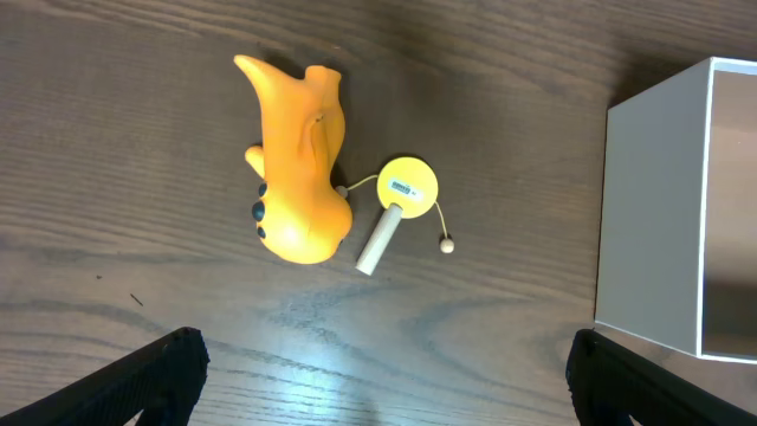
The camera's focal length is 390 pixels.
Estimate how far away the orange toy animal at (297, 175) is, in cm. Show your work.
True size ~ 13.0 cm
Edges: (288, 76), (306, 263)
Apparent size = sqrt((306 - 288)**2 + (263 - 76)**2) = 188 px
Depth = focal length * true size / apparent size = 390 * 13.0 / 188 = 27.0 cm
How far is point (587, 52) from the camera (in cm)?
34.0
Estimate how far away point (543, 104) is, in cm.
33.5
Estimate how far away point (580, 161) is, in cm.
33.4
